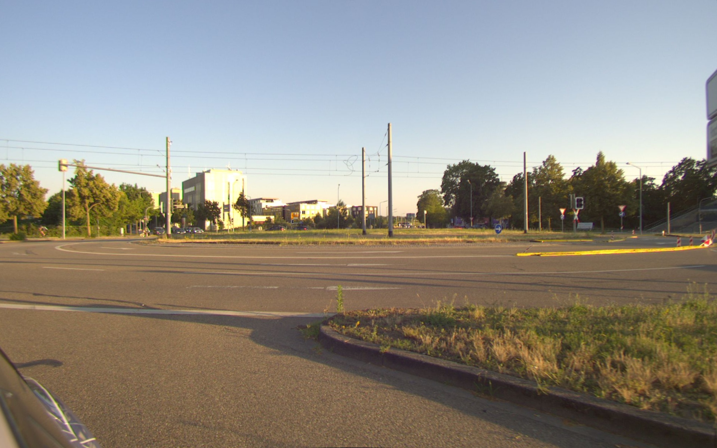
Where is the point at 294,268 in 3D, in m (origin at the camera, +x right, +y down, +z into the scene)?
(-1.80, 1.36, 11.50)

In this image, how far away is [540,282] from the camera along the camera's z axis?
864 centimetres

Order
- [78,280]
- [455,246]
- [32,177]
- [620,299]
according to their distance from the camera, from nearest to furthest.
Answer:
[620,299] → [78,280] → [455,246] → [32,177]

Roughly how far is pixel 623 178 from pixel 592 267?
2260 inches

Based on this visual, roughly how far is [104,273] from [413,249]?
40.7 ft

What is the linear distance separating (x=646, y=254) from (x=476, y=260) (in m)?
7.62

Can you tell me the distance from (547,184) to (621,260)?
58450 millimetres

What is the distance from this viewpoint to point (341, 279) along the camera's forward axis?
358 inches

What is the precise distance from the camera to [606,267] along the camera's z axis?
36.7ft

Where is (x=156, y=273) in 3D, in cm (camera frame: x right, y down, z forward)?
(-579, 144, 1098)

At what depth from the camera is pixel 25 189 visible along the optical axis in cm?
4422

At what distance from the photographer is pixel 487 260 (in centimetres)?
1319

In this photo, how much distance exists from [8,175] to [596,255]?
59.2 metres

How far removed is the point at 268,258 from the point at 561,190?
64264 millimetres

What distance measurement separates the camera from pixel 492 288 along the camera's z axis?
319 inches

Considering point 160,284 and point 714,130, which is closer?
point 714,130

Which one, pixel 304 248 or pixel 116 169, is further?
pixel 116 169

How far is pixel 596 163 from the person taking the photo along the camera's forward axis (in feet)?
199

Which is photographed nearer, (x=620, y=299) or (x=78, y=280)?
(x=620, y=299)

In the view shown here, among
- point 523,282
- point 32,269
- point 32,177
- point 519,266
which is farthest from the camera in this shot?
point 32,177

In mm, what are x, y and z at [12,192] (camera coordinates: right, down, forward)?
(-40600, -3474, 44401)

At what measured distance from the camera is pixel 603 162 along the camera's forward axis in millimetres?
58992

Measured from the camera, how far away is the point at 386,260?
44.0 ft
